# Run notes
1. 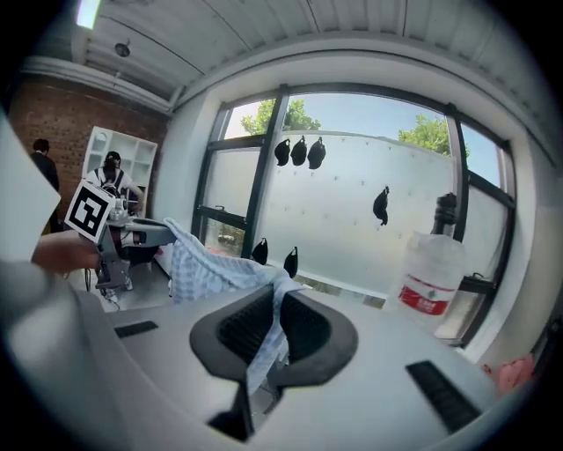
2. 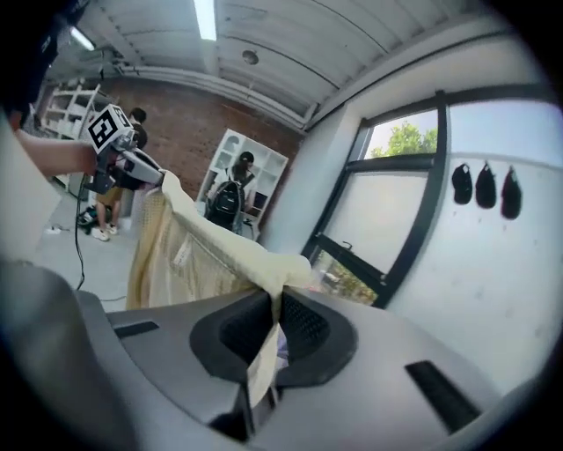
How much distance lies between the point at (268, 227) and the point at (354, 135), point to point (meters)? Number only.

1.68

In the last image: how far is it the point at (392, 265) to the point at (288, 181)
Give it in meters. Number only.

1.76

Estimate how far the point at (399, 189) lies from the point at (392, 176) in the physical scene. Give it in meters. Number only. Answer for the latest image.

0.15

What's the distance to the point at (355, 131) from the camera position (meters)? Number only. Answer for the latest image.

1.23

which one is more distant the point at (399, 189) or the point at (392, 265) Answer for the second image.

point at (399, 189)

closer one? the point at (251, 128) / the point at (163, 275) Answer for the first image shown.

point at (251, 128)

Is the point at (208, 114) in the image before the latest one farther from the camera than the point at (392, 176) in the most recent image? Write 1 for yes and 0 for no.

1

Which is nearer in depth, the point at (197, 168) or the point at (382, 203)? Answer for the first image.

point at (382, 203)

